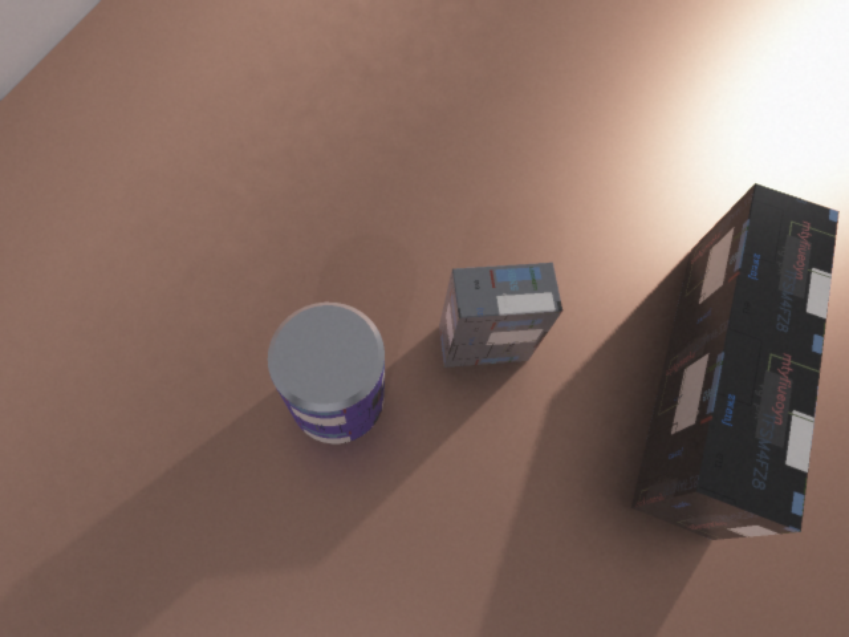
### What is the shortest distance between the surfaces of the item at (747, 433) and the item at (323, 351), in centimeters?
20.6

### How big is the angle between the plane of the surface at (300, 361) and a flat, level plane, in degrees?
0

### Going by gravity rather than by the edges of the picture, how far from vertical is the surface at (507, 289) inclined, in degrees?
90

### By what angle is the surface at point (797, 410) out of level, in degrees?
0

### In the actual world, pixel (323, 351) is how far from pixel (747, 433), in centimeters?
27.4

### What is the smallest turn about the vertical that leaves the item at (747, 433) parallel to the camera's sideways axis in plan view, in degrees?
69

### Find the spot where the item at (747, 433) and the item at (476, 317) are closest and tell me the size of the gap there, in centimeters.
10.9

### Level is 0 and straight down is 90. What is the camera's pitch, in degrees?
67

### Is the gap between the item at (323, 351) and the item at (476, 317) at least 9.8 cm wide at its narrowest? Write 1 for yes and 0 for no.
0

